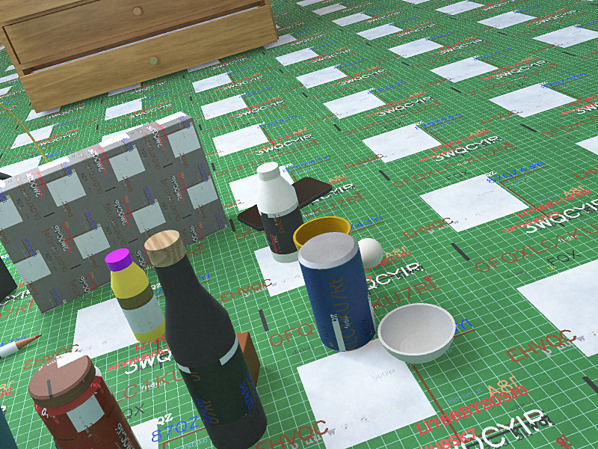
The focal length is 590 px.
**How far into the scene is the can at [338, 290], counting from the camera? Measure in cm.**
61.8 cm

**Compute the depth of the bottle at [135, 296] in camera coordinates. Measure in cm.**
72.9 cm

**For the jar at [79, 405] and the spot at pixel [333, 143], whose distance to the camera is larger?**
The spot at pixel [333, 143]

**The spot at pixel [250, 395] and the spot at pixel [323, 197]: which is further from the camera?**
The spot at pixel [323, 197]

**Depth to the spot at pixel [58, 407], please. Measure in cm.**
51.6 cm

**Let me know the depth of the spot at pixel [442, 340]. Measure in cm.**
63.5 cm

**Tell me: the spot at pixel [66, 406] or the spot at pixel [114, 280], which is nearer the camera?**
The spot at pixel [66, 406]

